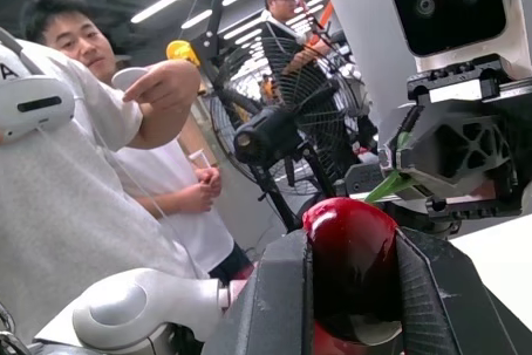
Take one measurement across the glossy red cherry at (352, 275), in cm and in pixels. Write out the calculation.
Actual span ≈ 3.0 cm
Edge pixels: (349, 200), (355, 341)
Apparent span = √((355 − 349)² + (341 − 200)²) = 141 px
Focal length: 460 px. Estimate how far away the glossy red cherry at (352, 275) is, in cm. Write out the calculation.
Depth = focal length × actual span / apparent span = 460 × 3.0 / 141 = 9.8 cm
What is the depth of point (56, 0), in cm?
99.9
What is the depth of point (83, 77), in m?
0.88
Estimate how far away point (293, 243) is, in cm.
8.6
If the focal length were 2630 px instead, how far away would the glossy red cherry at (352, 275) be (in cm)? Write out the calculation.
Depth = focal length × actual span / apparent span = 2630 × 3.0 / 141 = 56.0 cm
